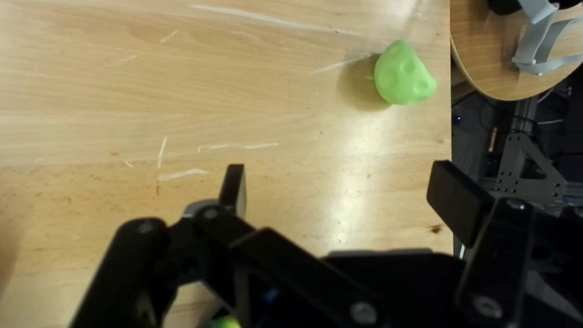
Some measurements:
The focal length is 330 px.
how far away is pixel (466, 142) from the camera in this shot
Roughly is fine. About 1.43 metres.
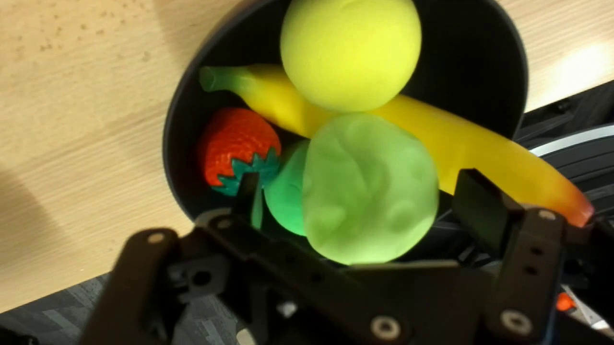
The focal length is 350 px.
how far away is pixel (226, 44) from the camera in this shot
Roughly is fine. About 0.18 metres.
